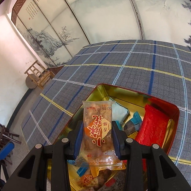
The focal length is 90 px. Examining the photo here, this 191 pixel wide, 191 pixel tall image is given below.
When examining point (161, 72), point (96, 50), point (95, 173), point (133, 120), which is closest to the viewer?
point (95, 173)

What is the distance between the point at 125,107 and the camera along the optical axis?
19.2 centimetres

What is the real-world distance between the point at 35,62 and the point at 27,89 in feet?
4.116

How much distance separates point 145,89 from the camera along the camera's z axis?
0.201m

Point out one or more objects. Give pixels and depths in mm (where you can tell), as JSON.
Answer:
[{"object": "gold tin", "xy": [125, 94], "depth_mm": 174}, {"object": "clear snack packet", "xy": [97, 132]}]

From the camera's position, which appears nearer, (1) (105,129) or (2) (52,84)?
(1) (105,129)

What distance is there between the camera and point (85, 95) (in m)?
0.272

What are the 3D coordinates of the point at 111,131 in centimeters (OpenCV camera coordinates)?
(1.9, 4.3, 10.2)

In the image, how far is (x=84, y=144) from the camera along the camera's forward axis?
99 millimetres

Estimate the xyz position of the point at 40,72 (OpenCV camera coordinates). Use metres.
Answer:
(-1.216, -0.528, 1.691)

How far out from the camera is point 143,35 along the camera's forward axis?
460mm

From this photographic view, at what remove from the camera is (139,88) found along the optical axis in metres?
0.211

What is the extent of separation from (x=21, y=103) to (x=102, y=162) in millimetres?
3197

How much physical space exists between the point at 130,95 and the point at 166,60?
226mm

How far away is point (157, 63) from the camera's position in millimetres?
235

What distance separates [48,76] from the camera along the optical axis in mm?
1654

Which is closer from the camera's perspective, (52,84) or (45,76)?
(52,84)

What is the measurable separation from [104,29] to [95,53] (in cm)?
33.6
